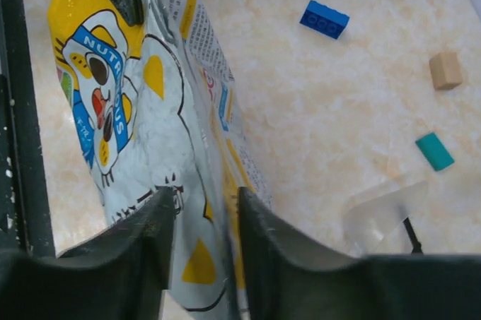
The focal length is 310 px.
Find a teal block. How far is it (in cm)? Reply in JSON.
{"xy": [436, 154], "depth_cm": 41.8}
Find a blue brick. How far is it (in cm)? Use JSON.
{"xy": [322, 19], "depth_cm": 44.8}
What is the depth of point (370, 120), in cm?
43.9
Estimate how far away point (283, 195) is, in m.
0.41
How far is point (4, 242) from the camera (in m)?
0.37
